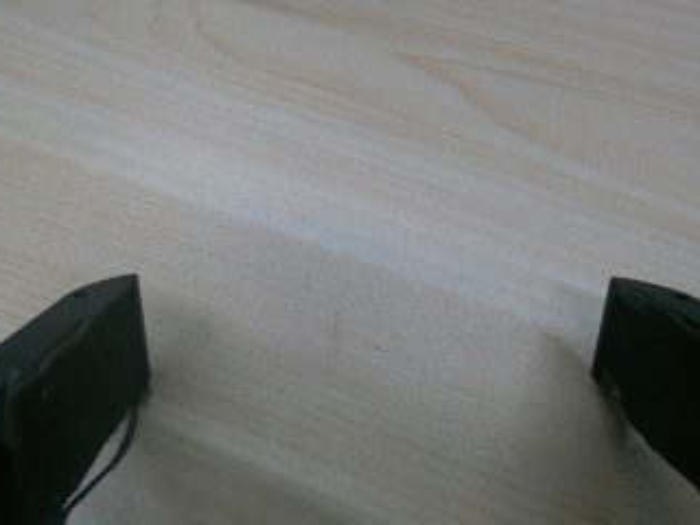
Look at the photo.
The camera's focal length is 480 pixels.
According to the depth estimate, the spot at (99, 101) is 6.1 in from the camera.
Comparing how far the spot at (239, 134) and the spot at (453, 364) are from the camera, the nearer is the spot at (453, 364).
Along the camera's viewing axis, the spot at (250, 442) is 4.4 in out.
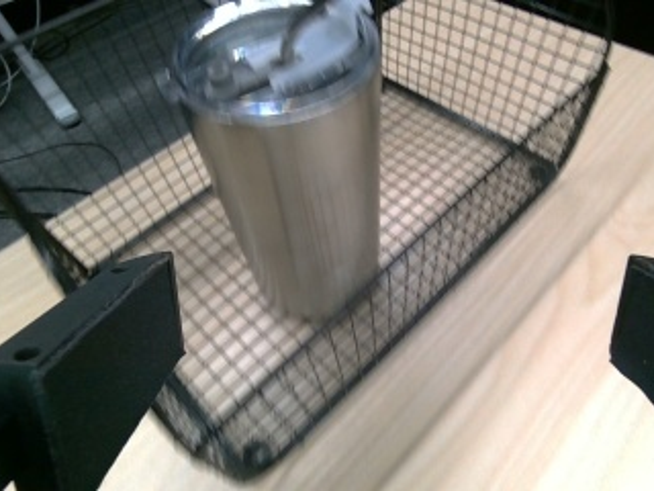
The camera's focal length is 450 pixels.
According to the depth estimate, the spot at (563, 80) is 16.4 in from the camera.
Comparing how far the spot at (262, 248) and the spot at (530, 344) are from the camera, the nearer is the spot at (262, 248).
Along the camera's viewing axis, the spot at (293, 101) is 6.5 in out.
